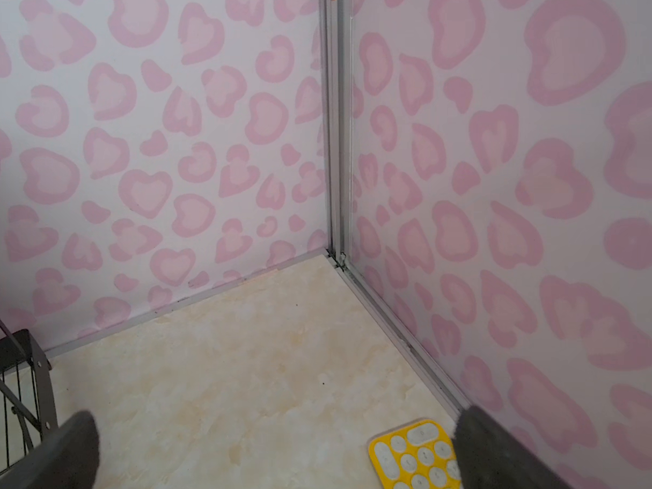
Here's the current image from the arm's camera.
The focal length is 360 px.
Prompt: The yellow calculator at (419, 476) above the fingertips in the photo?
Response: No.

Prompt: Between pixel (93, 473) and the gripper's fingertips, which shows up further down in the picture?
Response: Pixel (93, 473) is further down in the picture.

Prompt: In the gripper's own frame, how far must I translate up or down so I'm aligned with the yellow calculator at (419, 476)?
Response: Go 282 millimeters down.

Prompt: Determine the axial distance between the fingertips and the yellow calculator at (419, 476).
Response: Estimated 152 millimeters.

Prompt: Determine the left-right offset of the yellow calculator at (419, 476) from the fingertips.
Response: It comes to 148 millimeters to the right.

